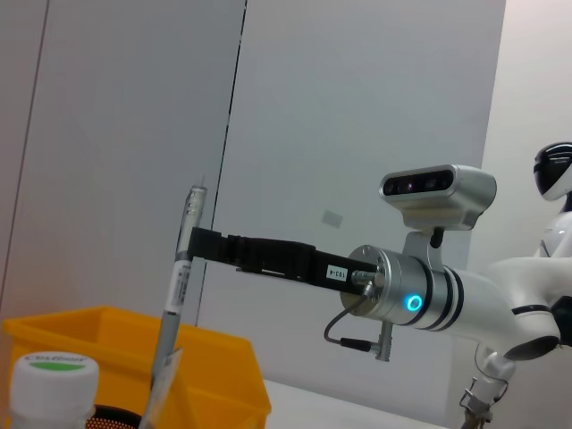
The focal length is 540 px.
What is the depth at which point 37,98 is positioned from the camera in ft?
1.688

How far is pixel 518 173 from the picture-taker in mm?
2163

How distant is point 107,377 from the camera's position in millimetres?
450

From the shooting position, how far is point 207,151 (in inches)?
32.89

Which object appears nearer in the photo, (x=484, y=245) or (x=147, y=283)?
(x=147, y=283)

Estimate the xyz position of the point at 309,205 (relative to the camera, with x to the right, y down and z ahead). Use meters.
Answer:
(0.046, -0.018, 0.840)

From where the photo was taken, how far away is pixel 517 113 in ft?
7.120

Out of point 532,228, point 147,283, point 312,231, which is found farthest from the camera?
point 532,228

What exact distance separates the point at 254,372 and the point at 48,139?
0.304m

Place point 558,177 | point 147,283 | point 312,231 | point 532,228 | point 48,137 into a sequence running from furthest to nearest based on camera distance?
point 532,228, point 558,177, point 312,231, point 147,283, point 48,137

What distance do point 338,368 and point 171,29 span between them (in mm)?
530

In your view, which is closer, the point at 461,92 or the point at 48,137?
the point at 48,137

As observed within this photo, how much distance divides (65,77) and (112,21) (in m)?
0.095

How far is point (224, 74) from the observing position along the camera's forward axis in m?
0.850

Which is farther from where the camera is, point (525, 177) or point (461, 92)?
point (525, 177)

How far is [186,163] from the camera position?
779 millimetres

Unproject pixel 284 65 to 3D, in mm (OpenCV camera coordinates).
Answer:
(8, -239, 862)

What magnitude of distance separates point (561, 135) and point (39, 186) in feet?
6.856

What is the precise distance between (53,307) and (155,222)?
190mm

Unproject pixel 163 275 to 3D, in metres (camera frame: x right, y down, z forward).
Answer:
(-0.163, 0.082, 0.763)

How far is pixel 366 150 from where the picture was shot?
82.2 centimetres

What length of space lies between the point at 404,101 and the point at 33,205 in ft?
1.746

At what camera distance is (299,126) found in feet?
2.791
